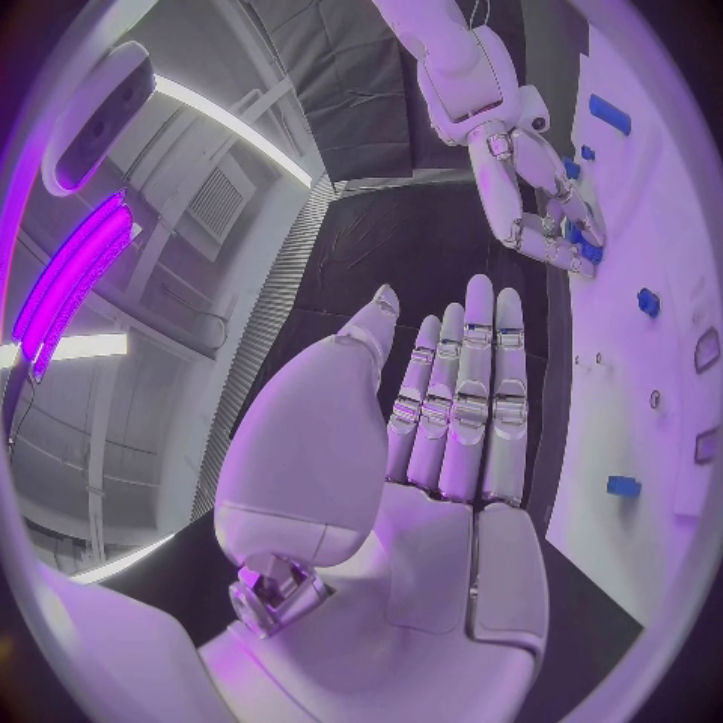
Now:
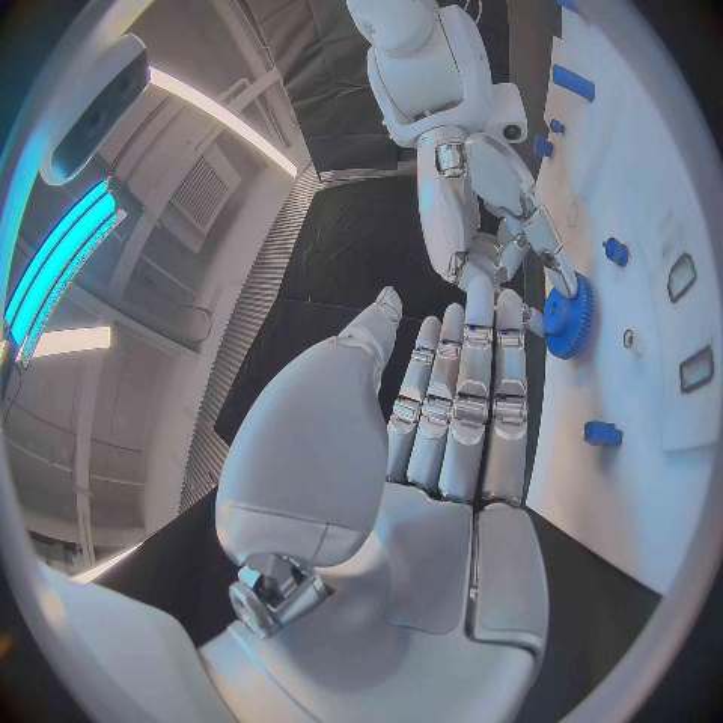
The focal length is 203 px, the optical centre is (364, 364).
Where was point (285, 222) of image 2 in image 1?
[300, 231]
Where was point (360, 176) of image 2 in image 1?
[375, 186]
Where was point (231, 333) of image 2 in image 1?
[247, 342]
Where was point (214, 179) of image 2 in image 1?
[229, 189]
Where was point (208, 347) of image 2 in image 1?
[224, 354]
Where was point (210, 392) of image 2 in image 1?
[225, 399]
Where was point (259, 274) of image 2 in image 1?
[275, 284]
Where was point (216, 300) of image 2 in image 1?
[232, 308]
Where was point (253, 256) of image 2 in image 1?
[269, 266]
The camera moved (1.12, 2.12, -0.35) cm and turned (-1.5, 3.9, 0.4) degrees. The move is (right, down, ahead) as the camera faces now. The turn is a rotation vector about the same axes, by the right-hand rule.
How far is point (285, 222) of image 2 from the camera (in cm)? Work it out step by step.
Match in image 1: (300, 231)
Lens distortion: too large to triangulate
Depth by eye ≈ 141.3 cm
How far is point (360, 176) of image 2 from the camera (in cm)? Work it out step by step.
Match in image 1: (375, 186)
Lens distortion: too large to triangulate
Depth by eye ≈ 114.0 cm
